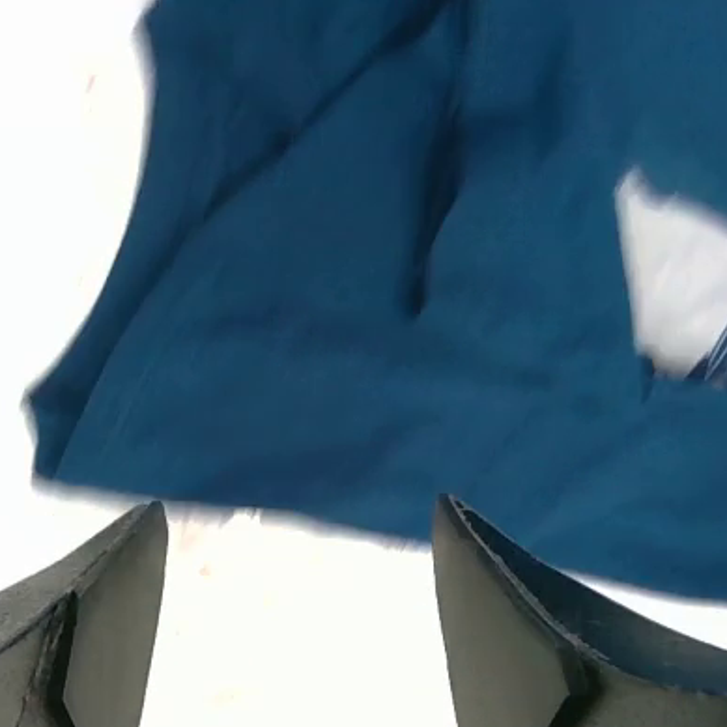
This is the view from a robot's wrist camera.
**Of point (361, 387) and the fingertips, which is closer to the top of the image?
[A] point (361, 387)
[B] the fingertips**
[A]

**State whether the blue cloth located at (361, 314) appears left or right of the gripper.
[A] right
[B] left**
[A]

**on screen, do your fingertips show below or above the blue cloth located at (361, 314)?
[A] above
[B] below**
[B]

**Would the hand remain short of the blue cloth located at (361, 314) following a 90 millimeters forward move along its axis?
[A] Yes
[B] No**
[A]

